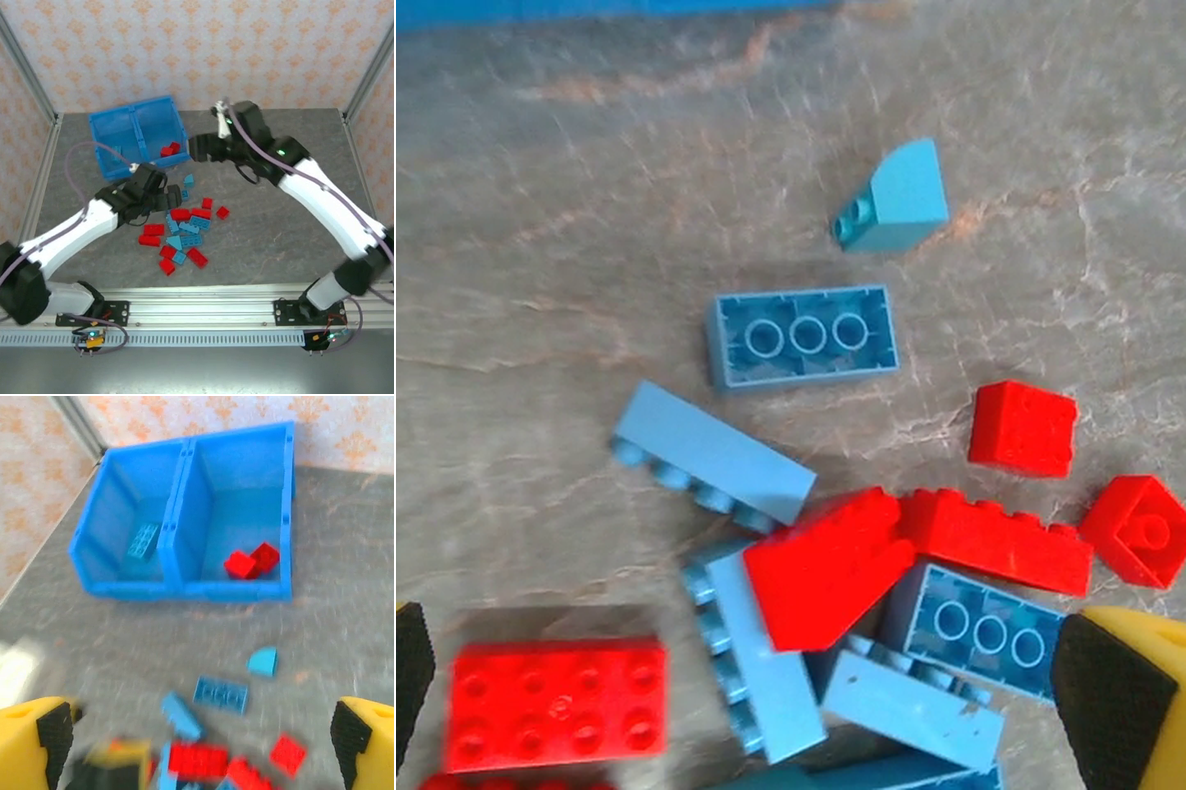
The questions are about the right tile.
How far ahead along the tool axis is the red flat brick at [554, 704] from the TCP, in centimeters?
Close to 6.2 cm.
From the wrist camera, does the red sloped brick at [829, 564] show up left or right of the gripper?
For the red sloped brick at [829, 564], it's right.
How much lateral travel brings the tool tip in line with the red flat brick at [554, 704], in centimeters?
Should be 5.6 cm left.
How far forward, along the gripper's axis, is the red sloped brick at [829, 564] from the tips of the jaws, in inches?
3.3 in forward.
